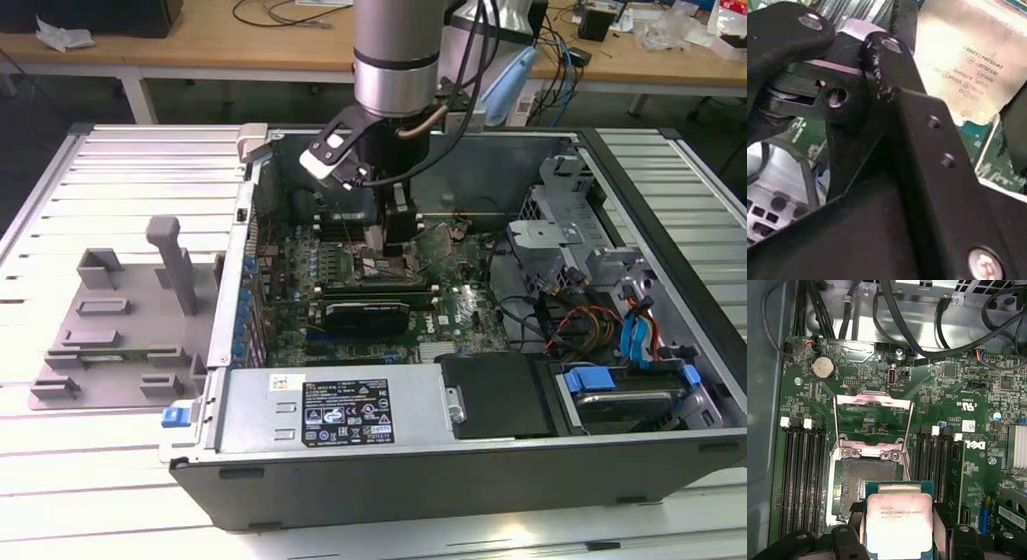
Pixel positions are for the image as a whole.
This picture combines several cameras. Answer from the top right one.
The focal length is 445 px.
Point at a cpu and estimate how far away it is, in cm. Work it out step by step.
Pixel: (980, 63)
Edges: (917, 21), (1023, 83)
Span in the image = √((1023 - 917)² + (83 - 21)²) = 123 px
Physical span ≈ 4.2 cm
Depth = focal length · physical span / span in the image = 445 · 4.2 / 123 = 15.2 cm
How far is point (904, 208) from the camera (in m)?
0.07
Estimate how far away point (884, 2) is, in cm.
21.5
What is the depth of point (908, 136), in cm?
7.9
